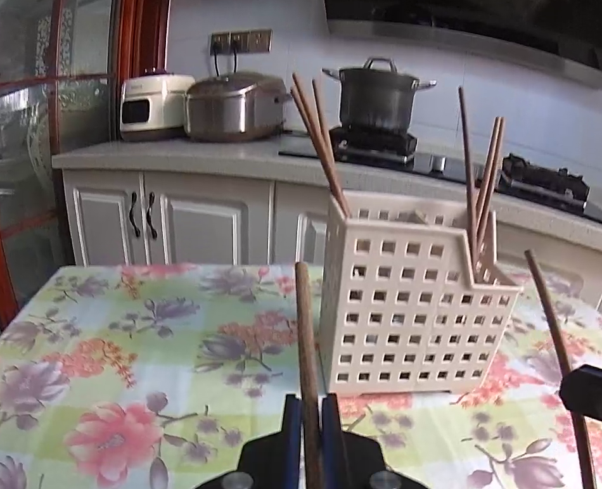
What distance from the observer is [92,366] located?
30.9 cm

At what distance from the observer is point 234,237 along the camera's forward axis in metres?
0.929

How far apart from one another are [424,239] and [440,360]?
0.107 metres

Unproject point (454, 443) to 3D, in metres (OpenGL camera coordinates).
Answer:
(0.117, -0.146, -0.251)

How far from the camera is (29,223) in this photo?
1183mm

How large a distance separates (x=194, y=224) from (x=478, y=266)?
30.31 inches

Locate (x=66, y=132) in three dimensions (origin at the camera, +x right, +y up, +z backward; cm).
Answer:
(-89.0, 46.8, -126.8)

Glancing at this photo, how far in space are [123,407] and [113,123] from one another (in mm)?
1516

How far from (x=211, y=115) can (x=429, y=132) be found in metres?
0.691

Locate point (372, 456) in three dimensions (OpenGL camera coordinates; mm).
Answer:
(17, -50, -83)

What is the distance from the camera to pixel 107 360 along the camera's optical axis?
320 mm

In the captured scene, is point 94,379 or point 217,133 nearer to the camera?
point 94,379

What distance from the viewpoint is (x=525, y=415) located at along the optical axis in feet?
0.912

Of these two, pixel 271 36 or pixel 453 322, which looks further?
pixel 271 36

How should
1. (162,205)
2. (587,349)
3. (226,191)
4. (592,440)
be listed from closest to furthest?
(592,440), (587,349), (226,191), (162,205)

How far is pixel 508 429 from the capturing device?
263mm

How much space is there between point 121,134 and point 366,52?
859 mm

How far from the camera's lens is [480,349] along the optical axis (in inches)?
11.23

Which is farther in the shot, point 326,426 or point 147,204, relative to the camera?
point 147,204

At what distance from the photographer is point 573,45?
829 millimetres

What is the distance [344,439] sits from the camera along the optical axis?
90 mm

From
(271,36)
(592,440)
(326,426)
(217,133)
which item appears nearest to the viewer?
(326,426)

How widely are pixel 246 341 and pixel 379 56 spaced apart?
3.781ft
